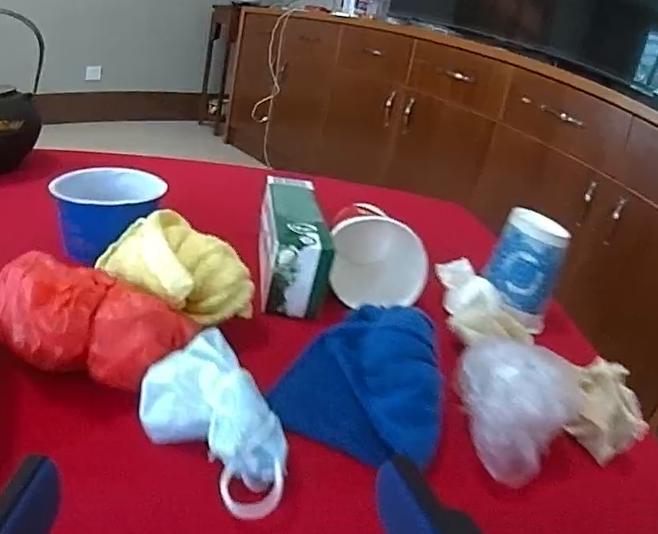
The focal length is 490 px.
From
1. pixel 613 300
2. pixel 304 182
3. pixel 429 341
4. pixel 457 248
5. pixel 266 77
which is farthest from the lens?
pixel 266 77

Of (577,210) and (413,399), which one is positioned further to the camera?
(577,210)

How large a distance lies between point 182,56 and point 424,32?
172.1 cm

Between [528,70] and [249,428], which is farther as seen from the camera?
[528,70]

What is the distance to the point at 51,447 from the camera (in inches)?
6.76

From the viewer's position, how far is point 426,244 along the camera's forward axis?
19.74 inches

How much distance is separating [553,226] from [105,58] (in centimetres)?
267.8

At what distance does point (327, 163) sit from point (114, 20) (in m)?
1.546

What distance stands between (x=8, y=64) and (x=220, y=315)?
263.5 cm

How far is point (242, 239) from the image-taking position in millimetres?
402

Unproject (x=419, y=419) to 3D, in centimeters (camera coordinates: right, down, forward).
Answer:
(4.5, 7.1, 21.9)

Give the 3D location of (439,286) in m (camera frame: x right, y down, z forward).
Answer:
(0.097, 0.015, 0.413)

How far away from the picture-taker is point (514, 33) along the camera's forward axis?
1468 millimetres

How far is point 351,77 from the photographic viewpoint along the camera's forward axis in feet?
5.660

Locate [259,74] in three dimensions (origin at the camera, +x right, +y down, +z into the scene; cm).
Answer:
(-28.8, -92.3, 215.1)

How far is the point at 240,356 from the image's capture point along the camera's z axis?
0.868 feet

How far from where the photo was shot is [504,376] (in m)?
0.233

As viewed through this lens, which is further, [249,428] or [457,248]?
[457,248]

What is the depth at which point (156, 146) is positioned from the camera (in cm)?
221.7

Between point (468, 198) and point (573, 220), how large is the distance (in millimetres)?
353

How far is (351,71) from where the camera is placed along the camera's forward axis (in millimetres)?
1723

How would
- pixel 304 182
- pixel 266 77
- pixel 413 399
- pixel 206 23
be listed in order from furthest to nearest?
1. pixel 206 23
2. pixel 266 77
3. pixel 304 182
4. pixel 413 399

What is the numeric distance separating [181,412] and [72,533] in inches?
2.73
